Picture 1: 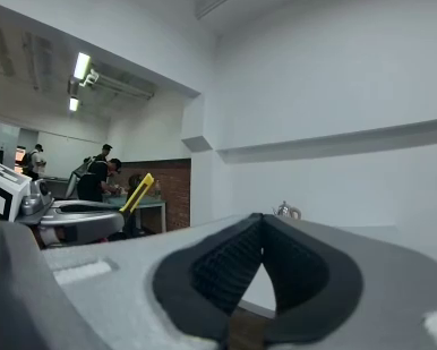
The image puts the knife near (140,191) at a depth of 24.8 centimetres.
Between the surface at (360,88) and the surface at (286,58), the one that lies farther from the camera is the surface at (286,58).
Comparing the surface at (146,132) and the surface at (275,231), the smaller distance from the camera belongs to the surface at (275,231).
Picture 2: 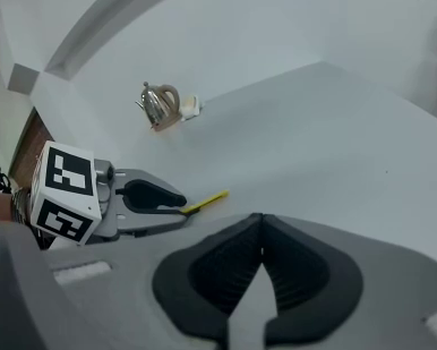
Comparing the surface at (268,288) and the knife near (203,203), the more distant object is the knife near (203,203).
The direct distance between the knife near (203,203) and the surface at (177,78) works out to 76.5 centimetres.
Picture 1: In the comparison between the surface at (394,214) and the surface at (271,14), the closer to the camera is the surface at (394,214).
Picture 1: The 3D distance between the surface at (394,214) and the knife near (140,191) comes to 141.4 centimetres.
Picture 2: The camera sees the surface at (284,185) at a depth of 22.4 centimetres.
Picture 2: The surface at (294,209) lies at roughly 19.1 centimetres from the camera.
